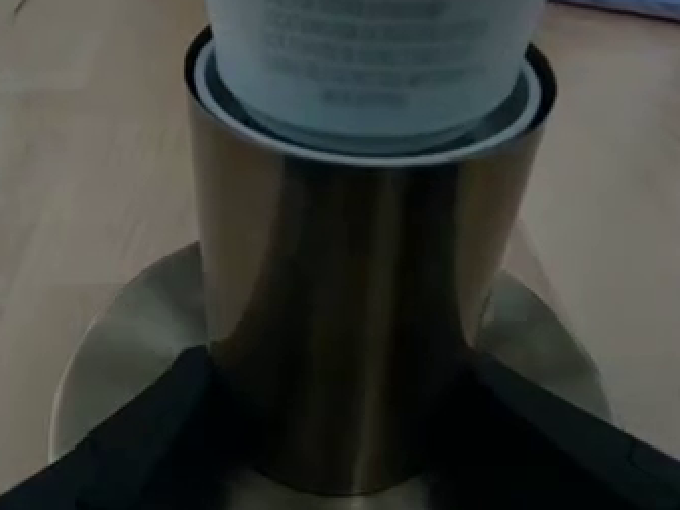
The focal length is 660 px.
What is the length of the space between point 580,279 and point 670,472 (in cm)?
10.1

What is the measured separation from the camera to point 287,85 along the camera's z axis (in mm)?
61

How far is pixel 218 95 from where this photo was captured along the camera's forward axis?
68mm

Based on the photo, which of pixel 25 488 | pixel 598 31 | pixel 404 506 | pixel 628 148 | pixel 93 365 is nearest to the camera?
pixel 25 488

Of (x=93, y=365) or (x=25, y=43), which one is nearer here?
(x=93, y=365)

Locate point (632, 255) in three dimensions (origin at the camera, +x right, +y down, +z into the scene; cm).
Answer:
(7.4, 0.0, 17.4)

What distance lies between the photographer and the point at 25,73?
22.3 centimetres

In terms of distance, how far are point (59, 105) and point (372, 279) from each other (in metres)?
0.17

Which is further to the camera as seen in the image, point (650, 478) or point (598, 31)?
point (598, 31)

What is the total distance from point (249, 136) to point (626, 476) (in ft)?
0.17

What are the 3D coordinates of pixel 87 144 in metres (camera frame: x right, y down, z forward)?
(-0.077, -0.034, 0.192)

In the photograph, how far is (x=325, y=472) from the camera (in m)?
0.10

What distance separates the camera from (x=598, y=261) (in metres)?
0.17

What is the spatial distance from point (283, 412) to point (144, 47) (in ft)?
0.64

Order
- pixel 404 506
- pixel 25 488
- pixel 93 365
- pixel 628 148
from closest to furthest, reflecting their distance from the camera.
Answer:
pixel 25 488 → pixel 404 506 → pixel 93 365 → pixel 628 148

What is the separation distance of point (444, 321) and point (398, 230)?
18 mm

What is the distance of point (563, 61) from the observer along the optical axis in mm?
251

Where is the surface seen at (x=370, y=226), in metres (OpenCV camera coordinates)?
(0.003, -0.003, 0.066)

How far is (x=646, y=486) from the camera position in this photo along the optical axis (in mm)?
66

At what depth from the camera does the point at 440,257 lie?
7.1 centimetres

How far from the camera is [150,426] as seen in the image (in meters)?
0.07

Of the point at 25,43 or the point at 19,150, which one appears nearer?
the point at 19,150

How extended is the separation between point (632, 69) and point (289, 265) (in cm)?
22.0
